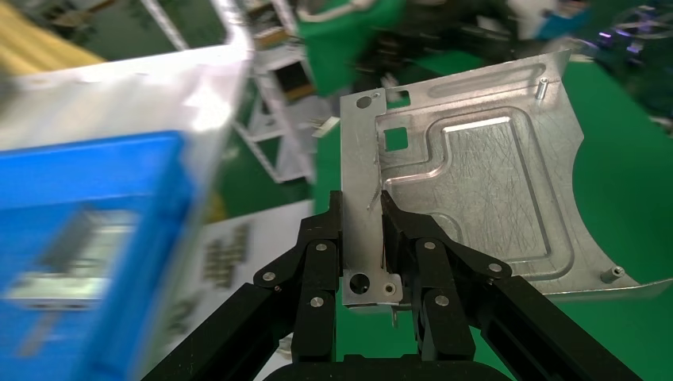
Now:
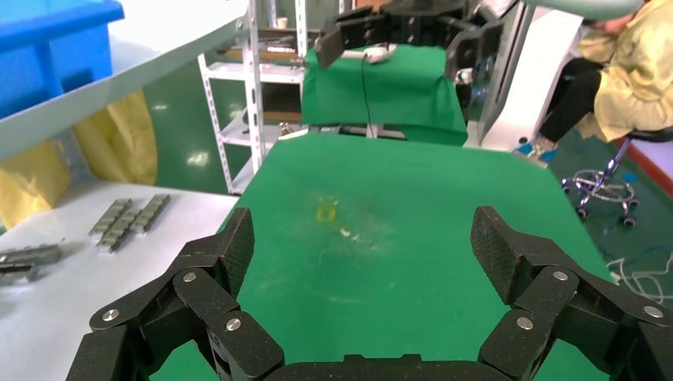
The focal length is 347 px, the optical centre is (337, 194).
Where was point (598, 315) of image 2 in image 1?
on the gripper
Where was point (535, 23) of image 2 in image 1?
out of view
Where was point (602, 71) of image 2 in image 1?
out of view
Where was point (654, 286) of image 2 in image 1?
out of view
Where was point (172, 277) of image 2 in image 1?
on the gripper
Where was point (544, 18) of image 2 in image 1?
out of view
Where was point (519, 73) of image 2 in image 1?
out of view
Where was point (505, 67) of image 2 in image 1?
out of view
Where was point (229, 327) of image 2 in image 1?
on the gripper
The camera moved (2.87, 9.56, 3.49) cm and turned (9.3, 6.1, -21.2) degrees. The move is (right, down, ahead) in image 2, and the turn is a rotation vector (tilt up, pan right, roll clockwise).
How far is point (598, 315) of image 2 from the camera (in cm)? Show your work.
Match in image 1: it moves with the camera, so can't triangulate
Depth: about 9.6 cm
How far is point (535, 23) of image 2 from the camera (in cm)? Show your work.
Match in image 1: out of view, so can't triangulate
Depth: about 159.5 cm
